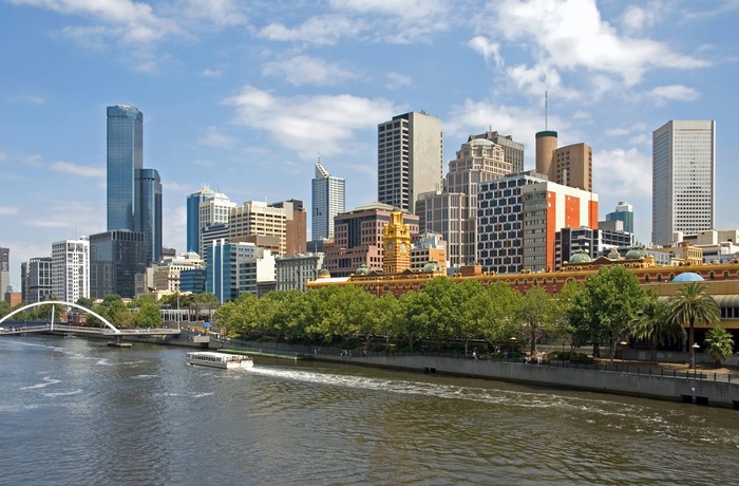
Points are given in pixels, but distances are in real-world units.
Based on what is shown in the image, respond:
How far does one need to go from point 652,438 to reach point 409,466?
23.7m

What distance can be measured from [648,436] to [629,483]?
14.4 meters

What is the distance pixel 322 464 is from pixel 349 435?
397 inches

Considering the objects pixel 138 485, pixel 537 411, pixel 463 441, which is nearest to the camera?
pixel 138 485

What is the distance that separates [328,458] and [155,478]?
13623mm

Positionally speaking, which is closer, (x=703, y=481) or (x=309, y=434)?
(x=703, y=481)

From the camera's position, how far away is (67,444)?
6419 cm

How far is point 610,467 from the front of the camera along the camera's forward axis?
56156 millimetres

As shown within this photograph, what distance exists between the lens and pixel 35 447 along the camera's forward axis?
6294cm

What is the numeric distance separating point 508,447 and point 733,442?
2003 cm

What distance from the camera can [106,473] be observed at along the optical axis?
54.8 metres

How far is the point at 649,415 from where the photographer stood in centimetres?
7488

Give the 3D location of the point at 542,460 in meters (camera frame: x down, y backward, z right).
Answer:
(17.39, -57.97, 13.83)

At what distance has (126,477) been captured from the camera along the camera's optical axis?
177 feet

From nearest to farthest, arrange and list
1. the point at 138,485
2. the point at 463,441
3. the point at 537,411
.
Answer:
the point at 138,485, the point at 463,441, the point at 537,411

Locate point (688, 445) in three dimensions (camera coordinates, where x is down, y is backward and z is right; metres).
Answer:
(17.42, -62.34, 27.52)

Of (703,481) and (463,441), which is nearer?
(703,481)

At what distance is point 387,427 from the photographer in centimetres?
7031

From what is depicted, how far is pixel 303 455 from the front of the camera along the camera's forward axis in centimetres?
5966

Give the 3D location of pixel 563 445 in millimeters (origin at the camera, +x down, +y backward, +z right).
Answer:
(17484, -62562, 16754)

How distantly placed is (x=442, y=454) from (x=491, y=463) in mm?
4481

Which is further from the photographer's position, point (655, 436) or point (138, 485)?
point (655, 436)

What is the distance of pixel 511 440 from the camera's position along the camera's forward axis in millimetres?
64438
